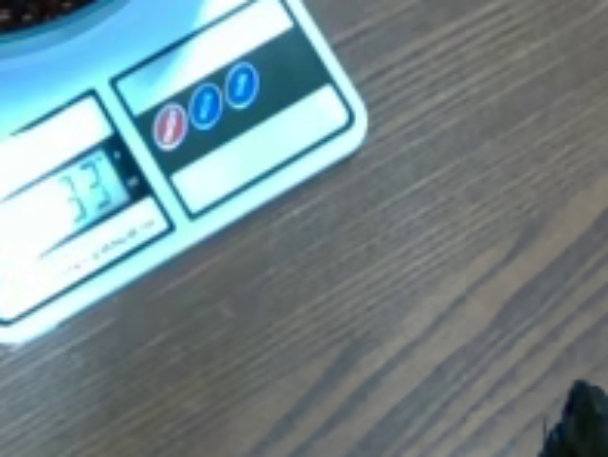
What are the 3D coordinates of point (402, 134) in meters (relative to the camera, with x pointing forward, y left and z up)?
(0.372, -0.033, 0.034)

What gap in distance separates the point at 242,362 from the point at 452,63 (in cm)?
13.2

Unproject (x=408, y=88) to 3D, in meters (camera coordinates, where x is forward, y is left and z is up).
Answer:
(0.375, -0.036, 0.051)

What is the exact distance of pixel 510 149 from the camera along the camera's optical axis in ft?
1.241

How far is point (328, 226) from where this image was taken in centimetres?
36.2

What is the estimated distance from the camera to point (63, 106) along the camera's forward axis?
1.094 feet

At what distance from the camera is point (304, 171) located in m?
0.351

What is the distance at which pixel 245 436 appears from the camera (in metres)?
0.347

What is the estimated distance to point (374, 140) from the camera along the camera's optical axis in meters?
0.370

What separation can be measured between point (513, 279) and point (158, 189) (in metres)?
0.126

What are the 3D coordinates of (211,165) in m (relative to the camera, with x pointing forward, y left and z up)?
(0.343, 0.032, 0.022)

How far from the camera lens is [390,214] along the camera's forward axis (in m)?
0.367

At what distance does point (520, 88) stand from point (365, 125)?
63 millimetres

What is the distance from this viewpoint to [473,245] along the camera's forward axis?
0.370 m

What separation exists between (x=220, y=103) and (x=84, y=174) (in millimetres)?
53

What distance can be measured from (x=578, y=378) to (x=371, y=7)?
0.475 ft

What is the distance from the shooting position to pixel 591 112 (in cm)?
38.5

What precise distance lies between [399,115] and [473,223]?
4.5cm
